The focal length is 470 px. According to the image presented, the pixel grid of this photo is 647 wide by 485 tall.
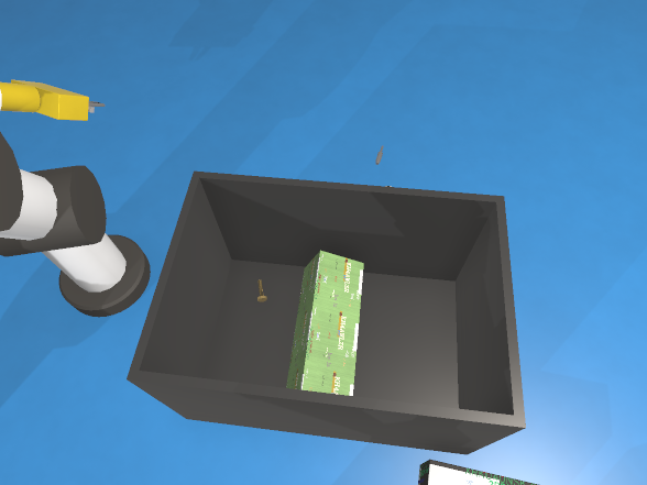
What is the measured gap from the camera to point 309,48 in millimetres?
1035

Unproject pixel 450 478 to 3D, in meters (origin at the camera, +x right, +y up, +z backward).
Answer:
(0.145, -0.271, -0.543)

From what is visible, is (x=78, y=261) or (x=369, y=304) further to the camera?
(x=369, y=304)

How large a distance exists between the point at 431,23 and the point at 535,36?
22.7cm

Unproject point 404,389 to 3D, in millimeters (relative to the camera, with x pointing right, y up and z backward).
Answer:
(113, -206, -663)

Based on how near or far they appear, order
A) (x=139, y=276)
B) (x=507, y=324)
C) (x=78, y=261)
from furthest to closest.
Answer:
(x=139, y=276), (x=78, y=261), (x=507, y=324)

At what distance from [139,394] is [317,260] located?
31.7cm

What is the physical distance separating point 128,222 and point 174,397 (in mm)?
403

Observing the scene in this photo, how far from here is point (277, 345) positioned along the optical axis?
0.697m

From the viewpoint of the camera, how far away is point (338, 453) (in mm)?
626

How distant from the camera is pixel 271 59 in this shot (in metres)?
1.019

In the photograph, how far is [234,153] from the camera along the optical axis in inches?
34.99

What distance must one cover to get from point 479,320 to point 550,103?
22.56 inches

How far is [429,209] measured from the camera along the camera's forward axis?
1.920ft

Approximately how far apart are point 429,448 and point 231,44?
900 mm

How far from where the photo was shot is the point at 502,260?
0.518 meters

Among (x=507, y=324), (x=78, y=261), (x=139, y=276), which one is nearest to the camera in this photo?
(x=507, y=324)

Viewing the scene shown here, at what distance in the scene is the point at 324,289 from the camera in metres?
0.649

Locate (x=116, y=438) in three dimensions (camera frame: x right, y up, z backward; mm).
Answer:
(-282, -266, -640)

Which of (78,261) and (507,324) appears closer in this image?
(507,324)

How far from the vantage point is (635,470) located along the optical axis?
0.611 meters

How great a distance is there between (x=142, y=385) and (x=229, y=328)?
0.784 ft
